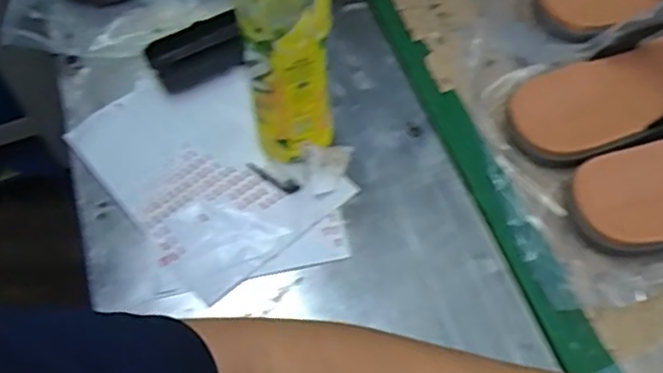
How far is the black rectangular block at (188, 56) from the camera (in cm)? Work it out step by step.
Edges: (152, 69), (239, 29)
Real span ≈ 8.7 cm
Apparent span = √((239 − 152)² + (69 − 29)²) = 96 px
Focal length ≈ 650 px
Distance from the camera = focal length × real span / apparent span = 650 × 8.7 / 96 = 58.9 cm
